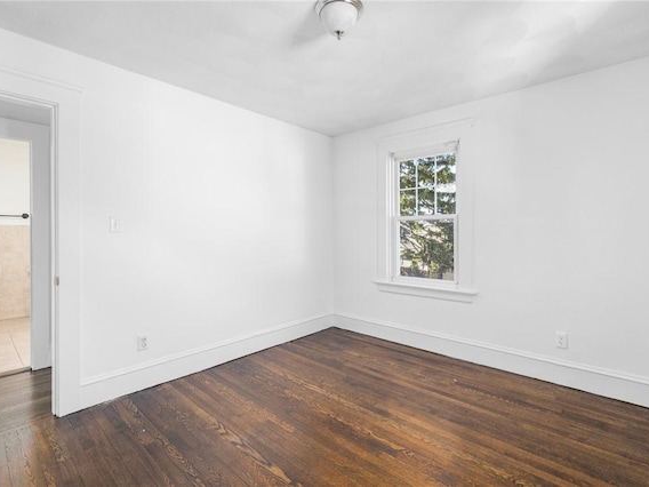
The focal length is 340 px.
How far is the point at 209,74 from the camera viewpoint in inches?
111

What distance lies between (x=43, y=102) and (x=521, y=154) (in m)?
3.74

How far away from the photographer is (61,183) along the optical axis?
2.45 m

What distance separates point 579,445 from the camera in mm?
2023

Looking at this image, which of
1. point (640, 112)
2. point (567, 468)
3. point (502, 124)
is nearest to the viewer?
point (567, 468)

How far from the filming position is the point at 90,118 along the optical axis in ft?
8.48

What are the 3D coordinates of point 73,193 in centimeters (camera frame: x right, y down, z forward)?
(-179, -36, 250)

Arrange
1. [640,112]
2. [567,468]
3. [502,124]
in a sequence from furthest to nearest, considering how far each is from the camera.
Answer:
[502,124], [640,112], [567,468]

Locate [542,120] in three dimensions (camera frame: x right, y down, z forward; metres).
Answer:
(1.88, -1.06, 2.91)

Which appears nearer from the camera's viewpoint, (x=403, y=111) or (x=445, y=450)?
(x=445, y=450)

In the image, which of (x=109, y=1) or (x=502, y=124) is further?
(x=502, y=124)

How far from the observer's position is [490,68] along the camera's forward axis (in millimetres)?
2635

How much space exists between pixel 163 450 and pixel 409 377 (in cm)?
196

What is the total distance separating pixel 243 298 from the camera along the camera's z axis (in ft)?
11.9

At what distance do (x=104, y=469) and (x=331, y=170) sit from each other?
3.73 metres

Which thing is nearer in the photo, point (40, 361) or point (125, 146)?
point (125, 146)

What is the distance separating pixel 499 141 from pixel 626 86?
36.6 inches

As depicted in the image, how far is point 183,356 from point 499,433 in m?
2.58

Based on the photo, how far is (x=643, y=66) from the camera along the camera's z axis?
2.46 meters

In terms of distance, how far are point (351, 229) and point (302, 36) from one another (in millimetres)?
2508

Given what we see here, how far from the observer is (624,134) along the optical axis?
8.33 ft

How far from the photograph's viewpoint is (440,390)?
2.77 metres

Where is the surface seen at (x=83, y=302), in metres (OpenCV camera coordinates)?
(-1.76, 0.43, 2.56)
